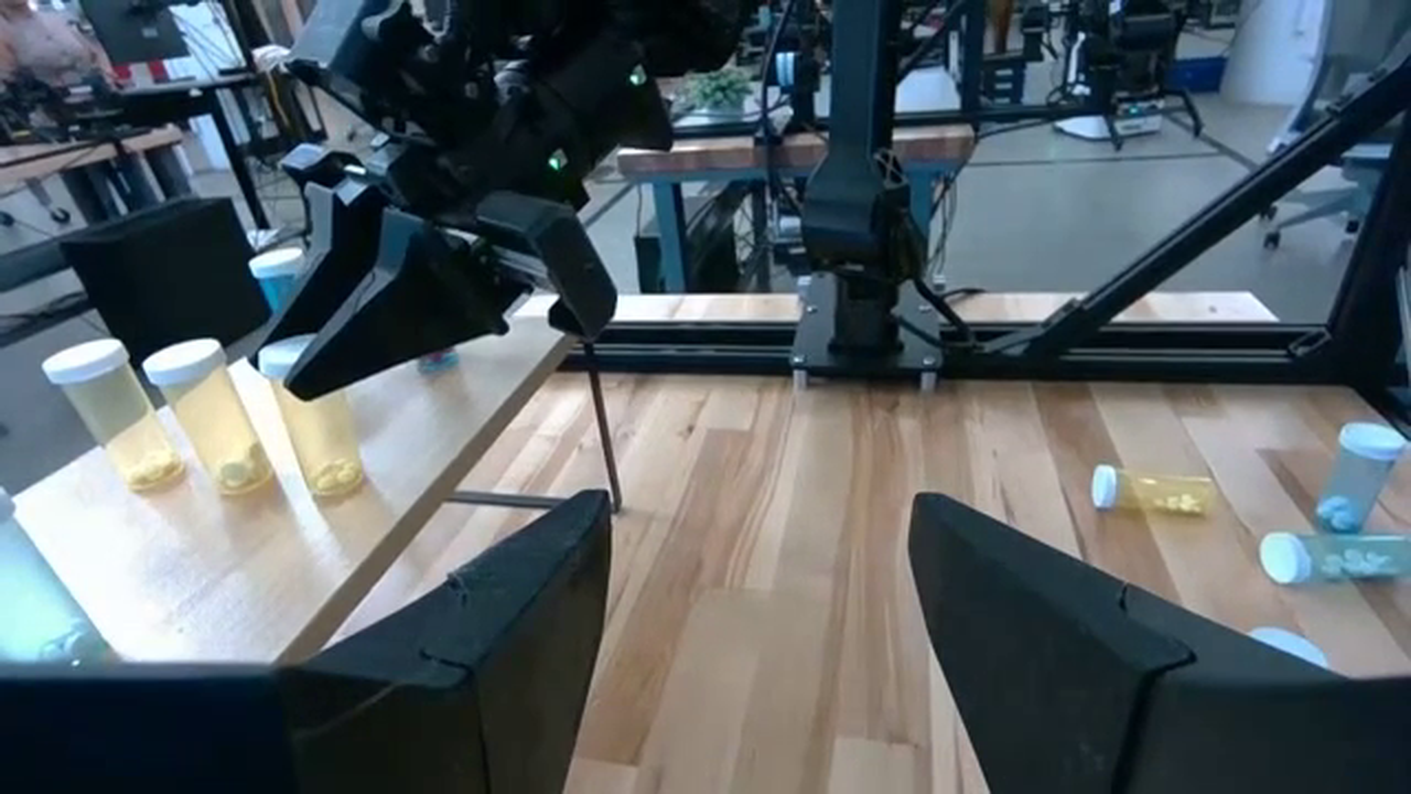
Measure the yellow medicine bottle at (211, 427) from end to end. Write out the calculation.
Actual size ≈ 6.4 cm
Opposite edges: (176, 344), (238, 492)
Size in the image = √((238 − 176)² + (492 − 344)²) = 160 px
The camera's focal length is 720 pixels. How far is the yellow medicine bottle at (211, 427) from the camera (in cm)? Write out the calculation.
Distance = focal length × actual size ÷ size in the image = 720 × 6.4 ÷ 160 = 28.8 cm
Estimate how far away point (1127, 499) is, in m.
0.442
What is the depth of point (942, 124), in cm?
152.0
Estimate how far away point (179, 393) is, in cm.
27.3
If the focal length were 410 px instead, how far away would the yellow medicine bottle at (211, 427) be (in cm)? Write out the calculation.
Distance = focal length × actual size ÷ size in the image = 410 × 6.4 ÷ 160 = 16.4 cm
